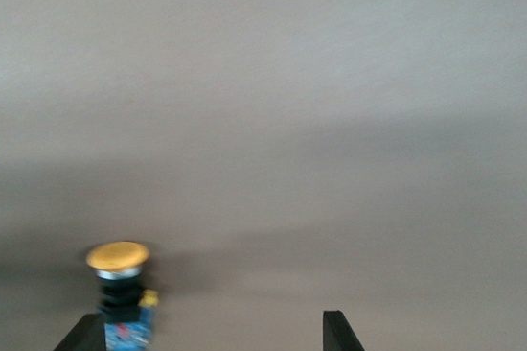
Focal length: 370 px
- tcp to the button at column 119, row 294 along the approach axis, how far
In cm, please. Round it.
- 11cm
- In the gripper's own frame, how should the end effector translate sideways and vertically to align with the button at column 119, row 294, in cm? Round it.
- left 8cm and down 4cm
